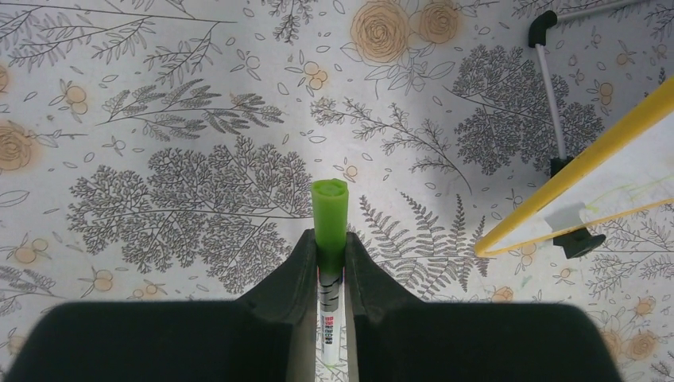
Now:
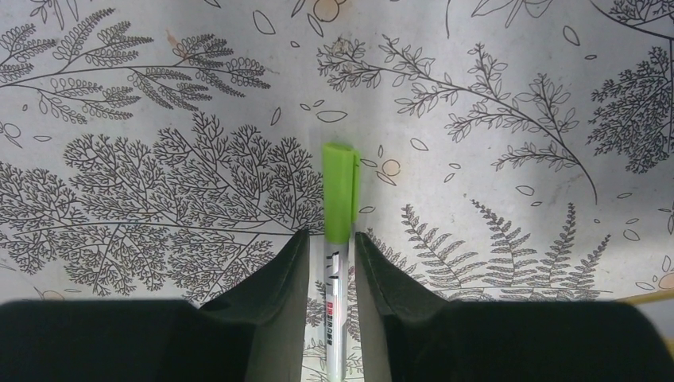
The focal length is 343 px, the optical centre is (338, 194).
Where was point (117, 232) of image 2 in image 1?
[169, 218]
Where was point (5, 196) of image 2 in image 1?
[98, 190]
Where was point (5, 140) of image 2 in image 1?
[113, 151]
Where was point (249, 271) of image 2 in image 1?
[258, 248]
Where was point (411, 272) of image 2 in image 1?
[369, 247]
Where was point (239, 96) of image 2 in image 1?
[265, 127]
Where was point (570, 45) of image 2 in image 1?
[437, 105]
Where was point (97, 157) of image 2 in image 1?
[170, 163]
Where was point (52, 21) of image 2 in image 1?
[167, 84]
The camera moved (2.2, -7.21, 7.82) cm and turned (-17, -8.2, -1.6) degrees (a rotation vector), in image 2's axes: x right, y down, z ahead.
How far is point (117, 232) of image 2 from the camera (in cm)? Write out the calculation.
Match in image 1: (169, 218)
Lens distortion: small
With the camera's turn undone = (169, 218) rotated by (17, 8.2, 1.6) degrees = (224, 112)
Disparity in y = 112 − 232 = -120 px
Pixels from centre = 112 − 194 = -82 px
Depth = (focal length × move down − pixels from centre × move ahead) / disparity = (343 × (-7.21) − (-82) × 7.82) / (-120) = (-2473.03 − (-641.24)) / (-120) = -1831.79 / (-120) = 15.3 cm
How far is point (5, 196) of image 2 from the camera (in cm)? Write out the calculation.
Match in image 1: (98, 190)
Lens distortion: small
With the camera's turn undone = (98, 190) rotated by (17, 8.2, 1.6) degrees = (157, 84)
Disparity in x = 157 − 5 = 152 px
Pixels from centre = 157 − 338 = -181 px
Depth = (focal length × move right − pixels from centre × move ahead) / disparity = (343 × 2.2 − (-181) × 7.82) / 152 = (754.6 − (-1415.42)) / 152 = 2170.02 / 152 = 14.3 cm
